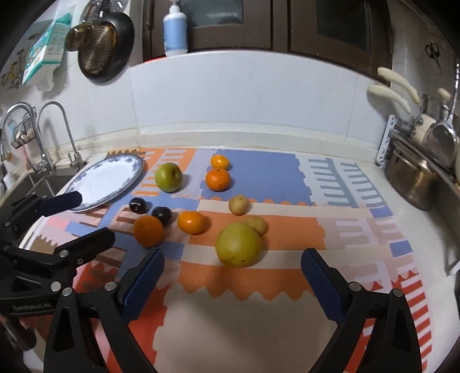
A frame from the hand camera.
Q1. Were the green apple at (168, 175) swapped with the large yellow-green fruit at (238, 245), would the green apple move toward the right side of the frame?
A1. Yes

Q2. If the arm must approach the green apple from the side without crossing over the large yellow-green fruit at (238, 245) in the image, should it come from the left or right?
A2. Left

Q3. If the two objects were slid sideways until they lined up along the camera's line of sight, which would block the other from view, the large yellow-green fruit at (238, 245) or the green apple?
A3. The large yellow-green fruit

